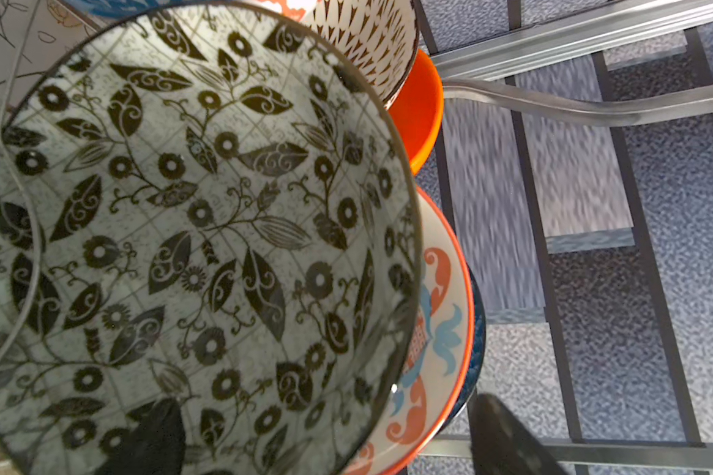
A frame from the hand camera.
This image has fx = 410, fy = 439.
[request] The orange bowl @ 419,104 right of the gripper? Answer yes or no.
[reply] yes
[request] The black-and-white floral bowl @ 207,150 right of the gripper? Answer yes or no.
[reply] no
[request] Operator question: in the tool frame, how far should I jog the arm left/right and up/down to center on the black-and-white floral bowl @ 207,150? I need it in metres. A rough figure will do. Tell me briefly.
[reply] You'd move 0.04 m to the left and 0.04 m up.
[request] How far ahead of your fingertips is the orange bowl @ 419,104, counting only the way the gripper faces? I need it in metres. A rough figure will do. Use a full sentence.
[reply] Moving straight along its axis, the tool tip reaches the level of the orange bowl @ 419,104 after 0.19 m.
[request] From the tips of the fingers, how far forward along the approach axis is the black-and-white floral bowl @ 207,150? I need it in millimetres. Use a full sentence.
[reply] Ignoring sideways offset, the black-and-white floral bowl @ 207,150 is ahead of the fingertips along the tool axis by 55 mm.
